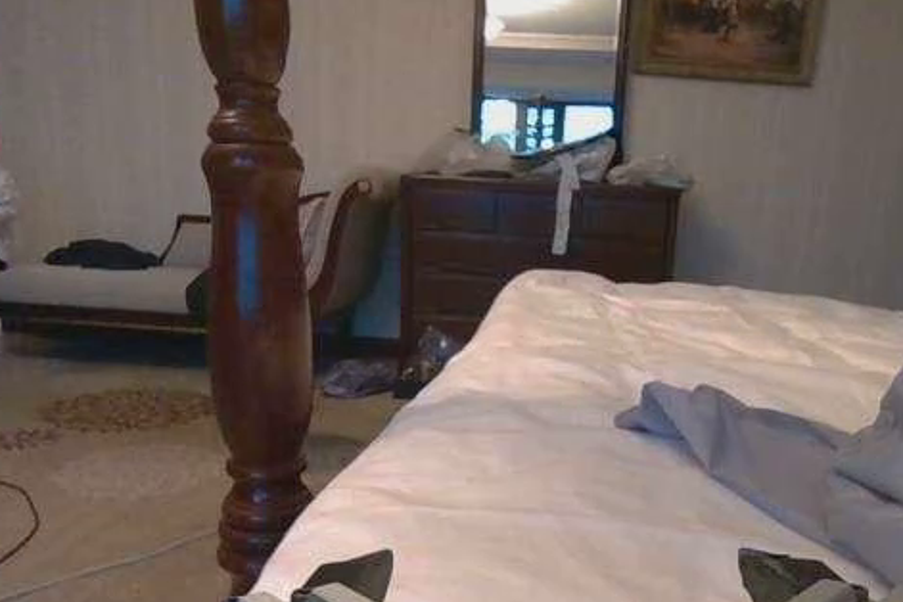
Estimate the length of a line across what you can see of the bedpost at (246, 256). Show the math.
True span ≈ 7.8 cm
Edges: (212, 258), (300, 254)
Apparent span = sqrt((300 - 212)^2 + (258 - 254)^2) = 88 px
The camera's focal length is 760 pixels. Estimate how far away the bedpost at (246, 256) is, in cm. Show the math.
Distance from the camera = focal length * true span / apparent span = 760 * 7.8 / 88 = 67.4 cm
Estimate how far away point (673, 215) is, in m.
3.13
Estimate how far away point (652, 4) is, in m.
3.38
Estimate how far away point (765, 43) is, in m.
3.40
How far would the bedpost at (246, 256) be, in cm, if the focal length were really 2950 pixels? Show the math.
Distance from the camera = focal length * true span / apparent span = 2950 * 7.8 / 88 = 261.5 cm
